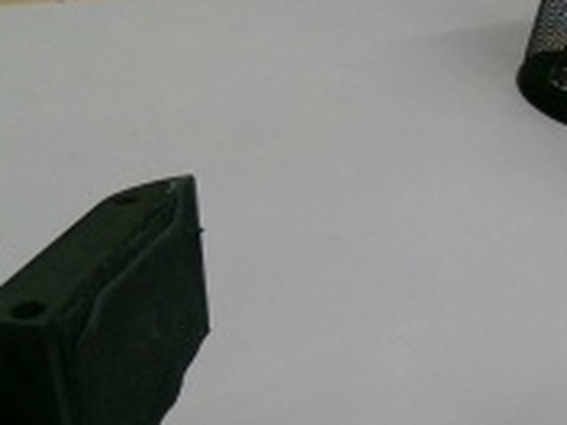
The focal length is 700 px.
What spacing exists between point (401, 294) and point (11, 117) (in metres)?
0.186

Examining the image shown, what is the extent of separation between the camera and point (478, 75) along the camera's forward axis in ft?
1.269

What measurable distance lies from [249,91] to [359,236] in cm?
11.4

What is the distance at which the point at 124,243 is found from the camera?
0.086 meters

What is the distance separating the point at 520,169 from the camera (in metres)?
0.320

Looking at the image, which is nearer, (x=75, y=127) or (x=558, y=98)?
(x=75, y=127)

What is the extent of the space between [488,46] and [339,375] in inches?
10.49

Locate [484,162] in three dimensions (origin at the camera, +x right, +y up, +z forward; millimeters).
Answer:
(96, 24, 322)

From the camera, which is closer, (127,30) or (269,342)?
(269,342)

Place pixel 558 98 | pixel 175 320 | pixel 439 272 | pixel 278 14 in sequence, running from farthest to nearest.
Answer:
pixel 278 14
pixel 558 98
pixel 439 272
pixel 175 320

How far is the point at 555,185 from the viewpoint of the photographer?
12.25 inches

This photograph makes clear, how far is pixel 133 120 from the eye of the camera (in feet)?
1.089

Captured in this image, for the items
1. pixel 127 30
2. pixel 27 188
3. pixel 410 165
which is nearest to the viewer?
pixel 27 188

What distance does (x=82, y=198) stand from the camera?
11.38 inches

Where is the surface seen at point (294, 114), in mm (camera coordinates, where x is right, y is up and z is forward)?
(7, 47, 344)

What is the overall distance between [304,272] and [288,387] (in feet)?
0.171

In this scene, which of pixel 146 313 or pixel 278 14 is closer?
pixel 146 313

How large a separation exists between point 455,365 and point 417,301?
1.21 inches

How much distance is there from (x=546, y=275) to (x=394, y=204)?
70 mm

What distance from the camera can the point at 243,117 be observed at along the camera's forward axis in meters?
0.339

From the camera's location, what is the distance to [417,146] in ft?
1.080

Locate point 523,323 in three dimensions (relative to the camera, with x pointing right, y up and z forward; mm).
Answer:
(88, -41, 246)

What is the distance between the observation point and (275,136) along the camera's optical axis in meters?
0.328
